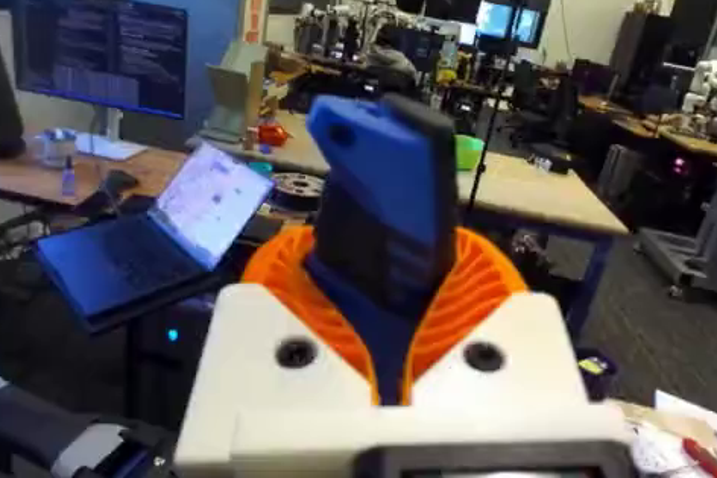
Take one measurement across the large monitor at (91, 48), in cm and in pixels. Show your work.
Physical span ≈ 60.1 cm
Edges: (14, 36), (186, 65)
Apparent span = √((186 − 14)² + (65 − 36)²) = 174 px
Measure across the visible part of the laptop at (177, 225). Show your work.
Physical span ≈ 41.4 cm
Edges: (64, 292), (261, 176)
Apparent span = √((261 − 64)² + (292 − 176)²) = 229 px
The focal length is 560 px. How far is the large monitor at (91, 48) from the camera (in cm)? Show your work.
Distance = focal length × physical span ÷ apparent span = 560 × 60.1 ÷ 174 = 193.4 cm
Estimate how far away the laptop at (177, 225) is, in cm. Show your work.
Distance = focal length × physical span ÷ apparent span = 560 × 41.4 ÷ 229 = 101.2 cm
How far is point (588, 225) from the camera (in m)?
2.272
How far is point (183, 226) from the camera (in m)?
1.186
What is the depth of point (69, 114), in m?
2.920
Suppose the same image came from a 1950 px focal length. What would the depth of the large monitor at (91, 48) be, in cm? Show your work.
Distance = focal length × physical span ÷ apparent span = 1950 × 60.1 ÷ 174 = 673.5 cm
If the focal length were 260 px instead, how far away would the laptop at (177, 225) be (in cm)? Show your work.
Distance = focal length × physical span ÷ apparent span = 260 × 41.4 ÷ 229 = 47.0 cm
